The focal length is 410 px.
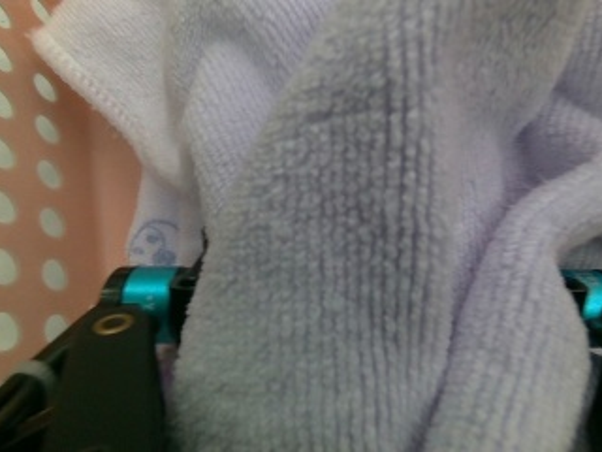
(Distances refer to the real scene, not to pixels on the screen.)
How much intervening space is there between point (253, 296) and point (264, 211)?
0.01m

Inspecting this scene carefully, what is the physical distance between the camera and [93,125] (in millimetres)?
147

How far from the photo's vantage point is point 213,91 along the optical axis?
0.298 ft

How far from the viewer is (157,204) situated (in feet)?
0.40

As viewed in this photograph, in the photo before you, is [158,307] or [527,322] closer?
[527,322]

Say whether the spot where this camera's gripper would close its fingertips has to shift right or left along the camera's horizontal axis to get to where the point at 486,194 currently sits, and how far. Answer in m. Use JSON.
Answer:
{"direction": "right", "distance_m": 0.021}

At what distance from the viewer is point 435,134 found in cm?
5.7

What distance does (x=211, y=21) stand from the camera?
3.64 inches

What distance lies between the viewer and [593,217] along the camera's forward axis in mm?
73

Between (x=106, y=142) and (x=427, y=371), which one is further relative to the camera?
(x=106, y=142)

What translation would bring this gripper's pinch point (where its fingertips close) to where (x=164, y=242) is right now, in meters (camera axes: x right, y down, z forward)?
(-0.055, -0.003, 0.009)

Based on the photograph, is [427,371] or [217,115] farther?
[217,115]

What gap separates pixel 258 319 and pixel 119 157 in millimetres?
109

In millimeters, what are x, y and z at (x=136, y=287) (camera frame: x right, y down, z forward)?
(-34, 13, 85)

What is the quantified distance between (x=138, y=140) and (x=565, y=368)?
0.346 ft

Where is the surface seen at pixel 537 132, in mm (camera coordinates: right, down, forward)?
(48, -19, 80)

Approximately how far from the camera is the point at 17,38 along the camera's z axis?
119mm

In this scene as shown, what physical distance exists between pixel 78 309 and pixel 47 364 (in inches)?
2.16

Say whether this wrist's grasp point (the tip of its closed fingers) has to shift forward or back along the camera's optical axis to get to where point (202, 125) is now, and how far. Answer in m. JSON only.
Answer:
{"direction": "back", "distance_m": 0.023}

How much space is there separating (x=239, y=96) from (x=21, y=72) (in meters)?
0.07

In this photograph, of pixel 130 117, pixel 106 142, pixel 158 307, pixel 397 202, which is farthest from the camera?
pixel 106 142

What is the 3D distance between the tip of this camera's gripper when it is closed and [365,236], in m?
0.06

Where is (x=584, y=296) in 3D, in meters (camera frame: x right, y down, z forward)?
(0.057, 0.014, 0.080)

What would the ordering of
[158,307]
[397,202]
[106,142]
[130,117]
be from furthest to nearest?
[106,142], [130,117], [158,307], [397,202]

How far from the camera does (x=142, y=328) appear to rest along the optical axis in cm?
7.0

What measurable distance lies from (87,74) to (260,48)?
2.08 inches

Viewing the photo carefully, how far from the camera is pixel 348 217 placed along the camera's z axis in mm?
58
